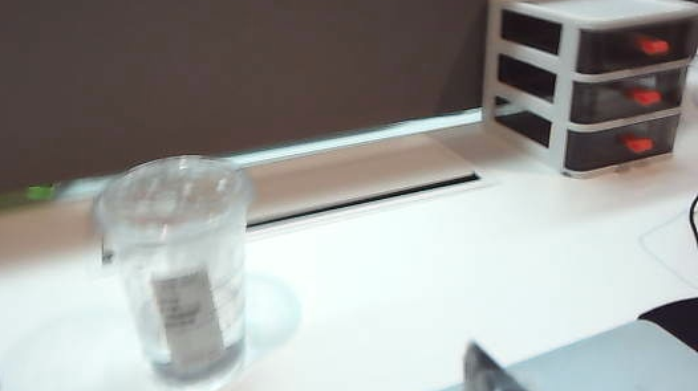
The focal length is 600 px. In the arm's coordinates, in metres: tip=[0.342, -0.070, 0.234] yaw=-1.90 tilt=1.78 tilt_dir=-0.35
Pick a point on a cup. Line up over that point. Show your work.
Cup: at (177, 267)
Where the gripper would land: below the picture
Error right in the picture ≈ -0.063 m
Error up in the picture ≈ 0.215 m
Picture right, in the arm's axes = (cos(yaw), sin(yaw)) = (cos(-1.90), sin(-1.90)) = (-0.323, -0.946)
Picture up, in the arm's axes = (-sin(yaw), cos(yaw)) = (0.946, -0.323)
Move = error right * picture right + error up * picture up = -0.063 * (-0.323, -0.946) + 0.215 * (0.946, -0.323) = (0.224, -0.010) m
Goal = tip + move = (0.342, -0.070) + (0.224, -0.010) = (0.566, -0.080) m
Distance to move = sqrt(0.224^2 + (-0.010)^2) = 0.224 m
Lined up to begin with (within 0.02 m)? 0.224 >= 0.02, so no
